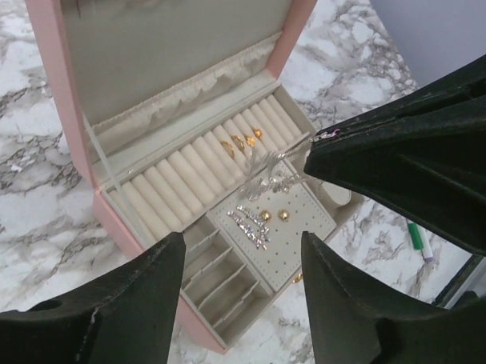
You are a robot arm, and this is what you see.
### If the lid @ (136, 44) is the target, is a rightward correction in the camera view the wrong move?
yes

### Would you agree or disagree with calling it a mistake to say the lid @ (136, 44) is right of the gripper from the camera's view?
agree

